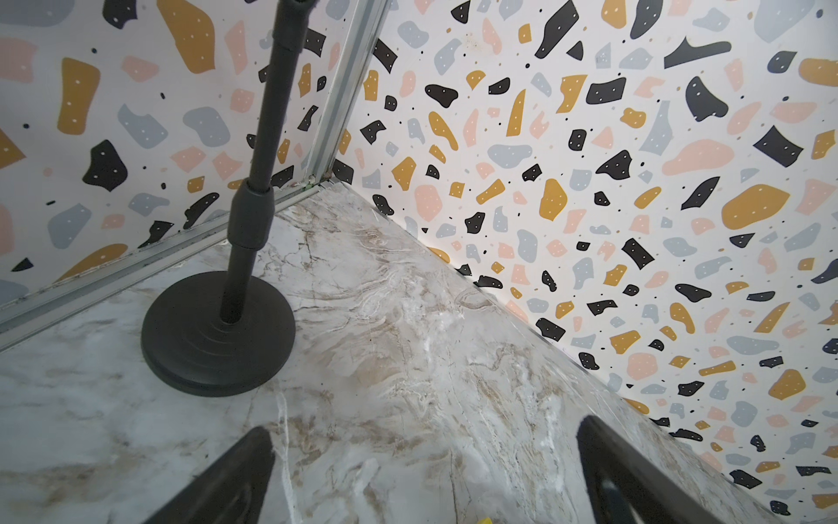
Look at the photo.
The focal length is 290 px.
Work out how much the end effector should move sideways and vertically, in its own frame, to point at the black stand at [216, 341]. 0.161 m to the left, then 0.068 m down
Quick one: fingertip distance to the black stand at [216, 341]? around 0.217 m
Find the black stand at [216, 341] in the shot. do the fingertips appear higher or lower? lower
